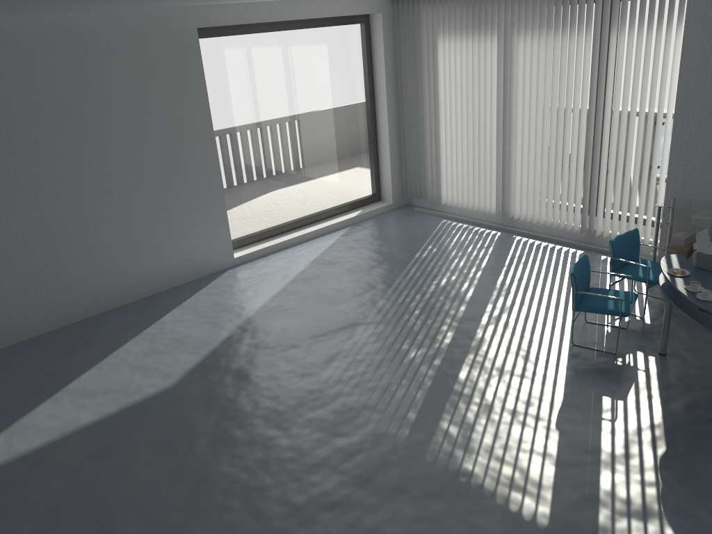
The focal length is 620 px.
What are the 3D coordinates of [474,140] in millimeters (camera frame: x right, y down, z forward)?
(1670, -1778, 8687)

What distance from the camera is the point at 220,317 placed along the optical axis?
6784 mm

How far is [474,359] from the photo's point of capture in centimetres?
558

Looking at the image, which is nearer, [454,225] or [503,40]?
[503,40]

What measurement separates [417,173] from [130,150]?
4.46 m

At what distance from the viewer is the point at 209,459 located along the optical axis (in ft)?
14.9

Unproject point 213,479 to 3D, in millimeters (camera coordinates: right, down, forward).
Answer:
(-1004, 1500, 4356)

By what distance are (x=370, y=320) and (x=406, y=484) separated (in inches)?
97.1

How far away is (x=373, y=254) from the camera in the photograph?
820cm

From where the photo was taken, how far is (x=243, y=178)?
8.38 meters

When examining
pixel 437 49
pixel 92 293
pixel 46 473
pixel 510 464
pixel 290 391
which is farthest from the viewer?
pixel 437 49

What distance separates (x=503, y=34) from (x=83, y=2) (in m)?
5.23

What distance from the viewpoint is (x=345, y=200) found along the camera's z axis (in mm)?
9731

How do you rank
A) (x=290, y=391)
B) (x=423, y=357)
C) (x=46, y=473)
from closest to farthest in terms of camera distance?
(x=46, y=473) → (x=290, y=391) → (x=423, y=357)

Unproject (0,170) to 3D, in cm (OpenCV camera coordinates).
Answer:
(-352, -95, 610)

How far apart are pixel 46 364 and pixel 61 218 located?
5.14ft

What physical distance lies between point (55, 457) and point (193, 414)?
106 centimetres

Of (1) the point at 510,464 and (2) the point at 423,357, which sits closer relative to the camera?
(1) the point at 510,464

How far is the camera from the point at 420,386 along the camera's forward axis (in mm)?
5238

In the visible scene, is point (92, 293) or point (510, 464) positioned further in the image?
point (92, 293)

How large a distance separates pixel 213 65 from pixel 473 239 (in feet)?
13.4

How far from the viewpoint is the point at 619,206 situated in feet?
26.1

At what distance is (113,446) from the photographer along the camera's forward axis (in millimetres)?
4793
